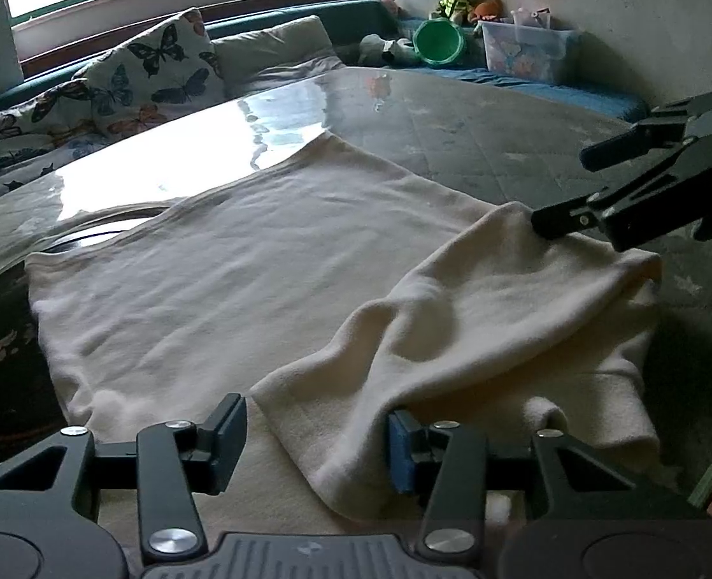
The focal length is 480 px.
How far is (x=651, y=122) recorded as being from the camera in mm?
252

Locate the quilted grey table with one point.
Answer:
(468,129)

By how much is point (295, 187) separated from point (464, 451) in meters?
0.292

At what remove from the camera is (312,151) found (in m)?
0.397

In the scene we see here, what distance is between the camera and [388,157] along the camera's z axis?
41.1 cm

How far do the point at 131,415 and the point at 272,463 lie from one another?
7.6cm

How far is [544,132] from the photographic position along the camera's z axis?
45.2 centimetres

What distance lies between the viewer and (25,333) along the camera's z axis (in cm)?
25.3

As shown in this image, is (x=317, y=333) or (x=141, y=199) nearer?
(x=317, y=333)

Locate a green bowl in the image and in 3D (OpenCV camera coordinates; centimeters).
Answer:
(439,43), at (42.6, -118.4, 205.3)

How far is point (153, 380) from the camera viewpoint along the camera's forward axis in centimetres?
21.3

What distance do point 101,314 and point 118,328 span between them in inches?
0.85

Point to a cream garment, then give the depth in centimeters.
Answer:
(233, 281), 27.1 centimeters

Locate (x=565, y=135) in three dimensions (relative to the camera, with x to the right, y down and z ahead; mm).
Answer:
(221, -158, 441)

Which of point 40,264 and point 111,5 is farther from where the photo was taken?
point 111,5

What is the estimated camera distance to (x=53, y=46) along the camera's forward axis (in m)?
1.865

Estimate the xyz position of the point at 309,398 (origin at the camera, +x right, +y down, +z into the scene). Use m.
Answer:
(-0.017, 0.041, 0.175)

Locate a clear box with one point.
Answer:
(525, 49)

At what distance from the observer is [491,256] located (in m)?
0.241

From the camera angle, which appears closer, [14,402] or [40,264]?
[14,402]

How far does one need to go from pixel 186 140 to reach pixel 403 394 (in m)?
0.459
